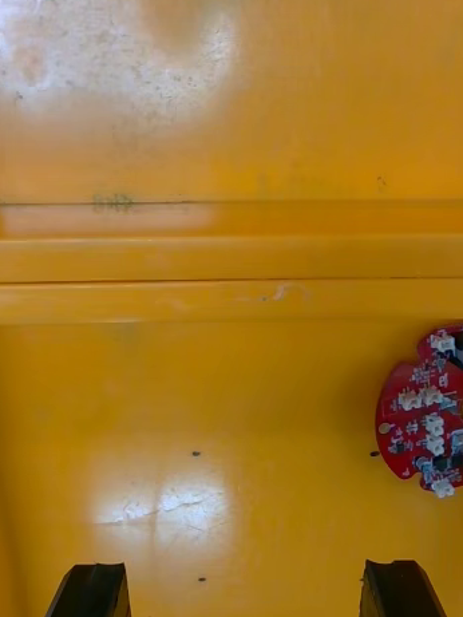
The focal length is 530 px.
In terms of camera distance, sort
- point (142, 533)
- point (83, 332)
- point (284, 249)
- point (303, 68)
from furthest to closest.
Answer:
point (142, 533) > point (83, 332) > point (303, 68) > point (284, 249)

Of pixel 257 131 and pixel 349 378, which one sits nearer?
pixel 257 131

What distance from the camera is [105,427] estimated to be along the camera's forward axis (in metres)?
0.272

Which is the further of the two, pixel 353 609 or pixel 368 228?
pixel 353 609

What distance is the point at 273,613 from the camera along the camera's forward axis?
30.8 centimetres

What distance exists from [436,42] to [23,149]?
0.181m

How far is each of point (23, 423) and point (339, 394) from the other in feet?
0.535

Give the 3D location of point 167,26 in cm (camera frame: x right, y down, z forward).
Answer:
(-2.6, -11.5, 21.9)

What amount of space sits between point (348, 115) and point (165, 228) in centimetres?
9.6

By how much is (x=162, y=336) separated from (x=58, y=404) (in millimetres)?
66

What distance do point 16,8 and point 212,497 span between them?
0.805ft

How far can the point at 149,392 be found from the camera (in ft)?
0.871

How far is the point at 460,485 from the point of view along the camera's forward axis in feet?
0.879

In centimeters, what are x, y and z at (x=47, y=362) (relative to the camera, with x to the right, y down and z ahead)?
(-9.1, 2.7, 26.2)

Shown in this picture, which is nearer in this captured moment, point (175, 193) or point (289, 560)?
point (175, 193)

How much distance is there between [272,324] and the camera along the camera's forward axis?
0.254m

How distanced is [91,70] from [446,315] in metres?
0.173

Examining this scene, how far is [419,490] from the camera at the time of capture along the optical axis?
28.1 centimetres

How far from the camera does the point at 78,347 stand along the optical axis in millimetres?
259

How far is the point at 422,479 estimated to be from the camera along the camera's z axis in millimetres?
265

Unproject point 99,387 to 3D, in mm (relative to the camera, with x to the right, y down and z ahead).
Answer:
(-66, 40, 265)

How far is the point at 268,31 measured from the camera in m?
0.218

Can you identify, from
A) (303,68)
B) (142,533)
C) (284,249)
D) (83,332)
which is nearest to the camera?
(284,249)
